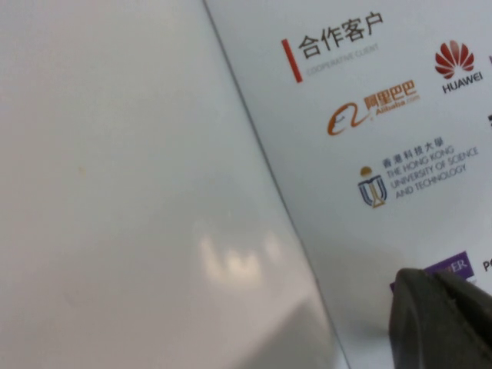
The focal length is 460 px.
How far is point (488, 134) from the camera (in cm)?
13.6
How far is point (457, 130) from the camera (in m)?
0.134
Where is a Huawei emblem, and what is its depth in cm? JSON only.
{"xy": [453, 57], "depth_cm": 13.6}
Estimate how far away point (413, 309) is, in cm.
9.5
